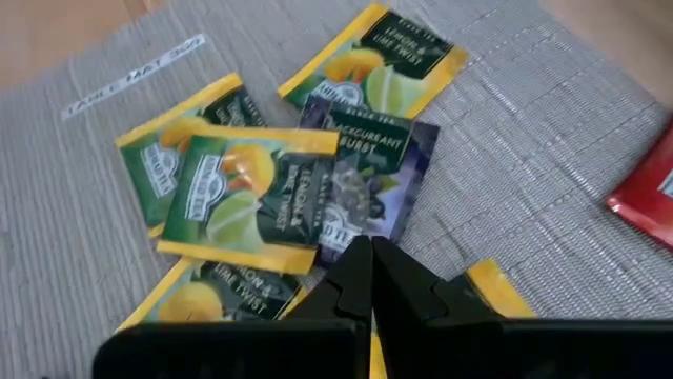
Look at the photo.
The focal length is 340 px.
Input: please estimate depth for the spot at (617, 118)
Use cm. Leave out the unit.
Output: 14.4
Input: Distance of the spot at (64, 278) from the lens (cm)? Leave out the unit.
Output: 16.4
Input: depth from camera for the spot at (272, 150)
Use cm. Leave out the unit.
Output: 16.1
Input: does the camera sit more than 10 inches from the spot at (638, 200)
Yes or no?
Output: No.
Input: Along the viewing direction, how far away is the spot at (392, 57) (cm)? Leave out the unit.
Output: 17.3
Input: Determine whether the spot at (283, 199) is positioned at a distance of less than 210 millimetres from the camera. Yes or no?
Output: Yes.
